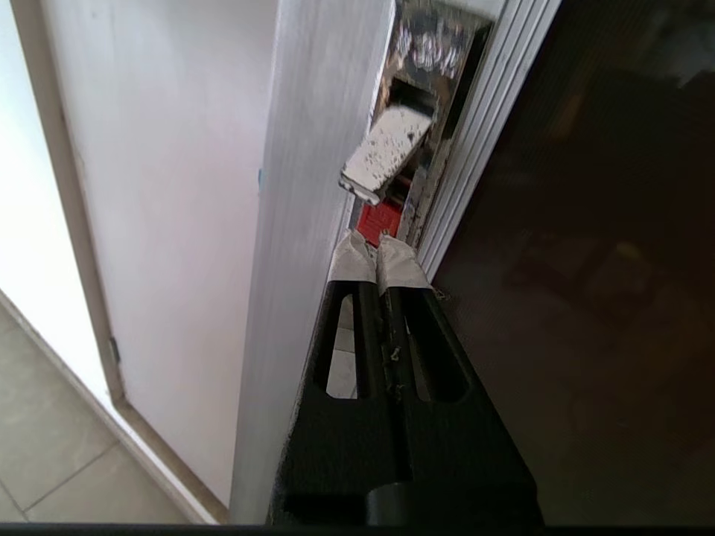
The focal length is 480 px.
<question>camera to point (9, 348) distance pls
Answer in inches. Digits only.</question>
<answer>54.9</answer>
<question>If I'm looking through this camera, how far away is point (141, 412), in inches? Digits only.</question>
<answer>47.7</answer>
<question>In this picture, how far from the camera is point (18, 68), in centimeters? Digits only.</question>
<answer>74.1</answer>
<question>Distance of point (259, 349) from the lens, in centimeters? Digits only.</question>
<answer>27.0</answer>
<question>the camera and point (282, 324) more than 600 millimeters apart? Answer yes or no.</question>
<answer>no</answer>
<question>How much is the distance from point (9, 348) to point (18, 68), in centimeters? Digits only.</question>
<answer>100.4</answer>
